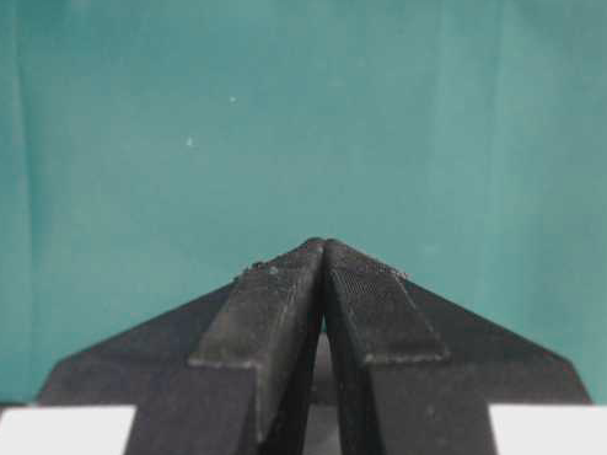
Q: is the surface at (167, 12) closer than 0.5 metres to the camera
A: Yep
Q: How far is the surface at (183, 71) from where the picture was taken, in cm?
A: 25.9 centimetres
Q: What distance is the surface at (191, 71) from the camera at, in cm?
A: 25.9 centimetres
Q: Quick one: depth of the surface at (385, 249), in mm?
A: 271 millimetres
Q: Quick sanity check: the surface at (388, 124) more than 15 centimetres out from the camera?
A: Yep
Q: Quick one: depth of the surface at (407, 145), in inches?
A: 10.5 inches
